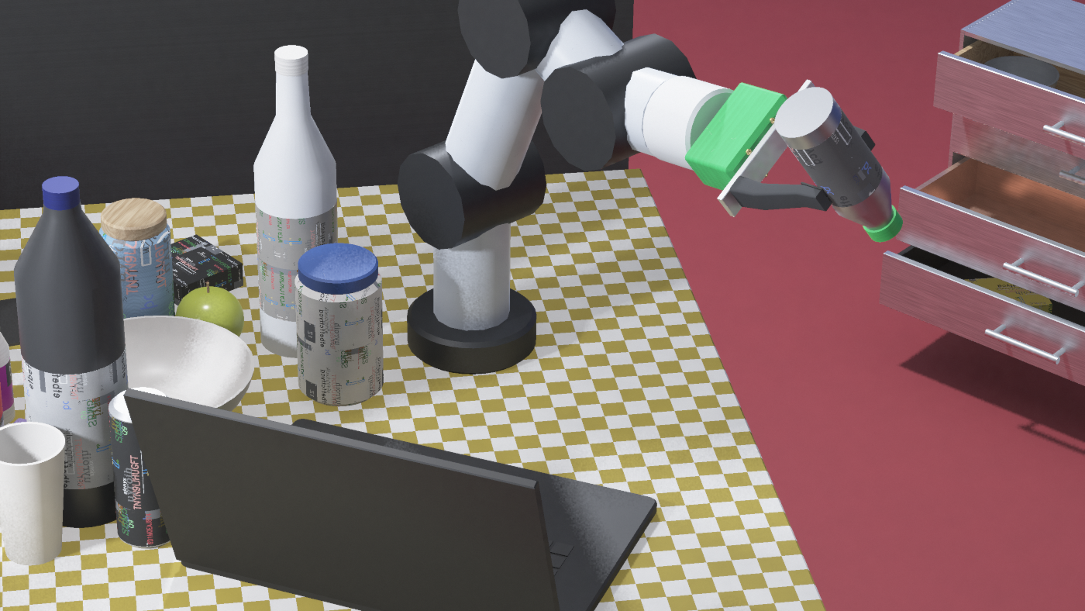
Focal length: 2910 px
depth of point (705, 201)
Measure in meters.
Looks like 4.91 meters.

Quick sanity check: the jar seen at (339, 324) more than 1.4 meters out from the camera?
yep

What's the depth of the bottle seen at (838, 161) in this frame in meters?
That's 2.28 meters.

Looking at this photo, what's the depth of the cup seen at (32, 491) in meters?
Its depth is about 2.42 meters.

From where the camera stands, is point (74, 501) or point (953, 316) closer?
That would be point (74, 501).

